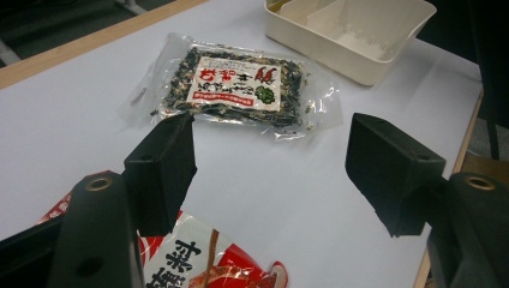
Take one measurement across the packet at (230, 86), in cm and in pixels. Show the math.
Actual span ~ 26.3 cm
Edge pixels: (144, 76), (332, 98)
Apparent span = sqrt((332 - 144)**2 + (98 - 76)**2) = 189 px
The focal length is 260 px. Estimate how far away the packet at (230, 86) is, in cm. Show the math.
Depth = focal length * actual span / apparent span = 260 * 26.3 / 189 = 36.2 cm
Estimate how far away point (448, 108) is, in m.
0.393
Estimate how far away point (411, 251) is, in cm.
25.6
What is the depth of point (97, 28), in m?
1.588
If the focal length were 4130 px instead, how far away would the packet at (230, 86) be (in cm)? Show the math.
Depth = focal length * actual span / apparent span = 4130 * 26.3 / 189 = 574.7 cm
